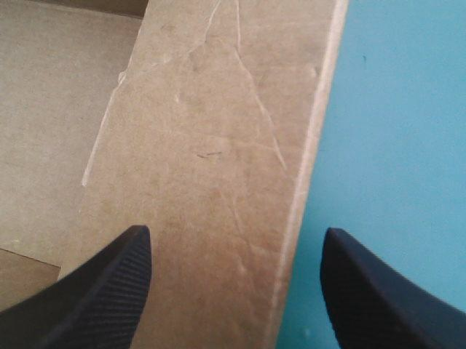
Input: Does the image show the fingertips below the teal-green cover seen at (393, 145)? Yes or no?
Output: yes
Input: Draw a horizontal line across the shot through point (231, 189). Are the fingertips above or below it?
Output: below
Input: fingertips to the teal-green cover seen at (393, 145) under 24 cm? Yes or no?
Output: yes
